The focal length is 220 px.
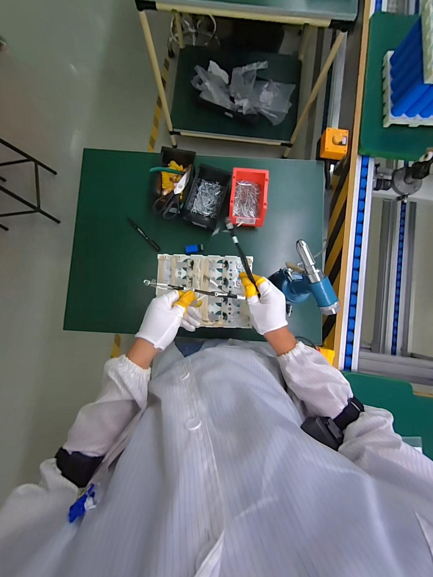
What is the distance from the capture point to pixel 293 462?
21.7cm

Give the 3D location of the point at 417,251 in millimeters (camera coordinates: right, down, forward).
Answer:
(1705, -317, 1871)

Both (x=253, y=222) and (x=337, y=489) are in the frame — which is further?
(x=253, y=222)

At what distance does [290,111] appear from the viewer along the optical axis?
4.955 ft

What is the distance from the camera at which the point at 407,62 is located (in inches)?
26.14

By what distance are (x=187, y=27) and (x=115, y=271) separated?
205.3 centimetres

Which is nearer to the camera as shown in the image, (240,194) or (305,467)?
(305,467)

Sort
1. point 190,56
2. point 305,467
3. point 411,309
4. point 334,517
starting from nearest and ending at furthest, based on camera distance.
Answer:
point 334,517, point 305,467, point 411,309, point 190,56

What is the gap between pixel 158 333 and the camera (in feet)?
1.234

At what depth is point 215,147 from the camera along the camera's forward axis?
1.638m

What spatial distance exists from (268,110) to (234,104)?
0.228m

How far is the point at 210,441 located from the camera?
0.815 ft

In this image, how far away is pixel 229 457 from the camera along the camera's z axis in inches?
8.97

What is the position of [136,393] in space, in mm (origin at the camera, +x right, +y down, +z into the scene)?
(-128, 168, 353)

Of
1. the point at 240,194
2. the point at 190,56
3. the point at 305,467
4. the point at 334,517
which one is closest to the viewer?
the point at 334,517

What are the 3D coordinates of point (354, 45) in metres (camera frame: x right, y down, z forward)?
(0.526, -0.926, 0.840)

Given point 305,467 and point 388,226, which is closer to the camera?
point 305,467

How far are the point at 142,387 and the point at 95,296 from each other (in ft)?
1.652

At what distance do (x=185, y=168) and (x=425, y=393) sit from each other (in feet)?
3.385

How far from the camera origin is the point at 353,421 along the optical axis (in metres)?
0.365

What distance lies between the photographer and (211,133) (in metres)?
1.557

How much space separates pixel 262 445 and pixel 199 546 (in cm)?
9.4

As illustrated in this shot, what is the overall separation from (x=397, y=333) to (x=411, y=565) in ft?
4.056
